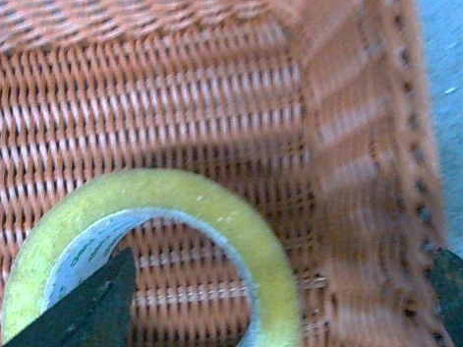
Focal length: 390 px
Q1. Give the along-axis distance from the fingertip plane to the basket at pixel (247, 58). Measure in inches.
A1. about 4.8 inches

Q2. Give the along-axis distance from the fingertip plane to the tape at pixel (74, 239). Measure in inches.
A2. about 1.3 inches

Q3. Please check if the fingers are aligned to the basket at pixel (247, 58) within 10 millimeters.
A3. no

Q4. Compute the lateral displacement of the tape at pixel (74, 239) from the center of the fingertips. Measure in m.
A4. left by 0.068 meters

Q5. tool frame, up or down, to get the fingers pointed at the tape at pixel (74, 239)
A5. down

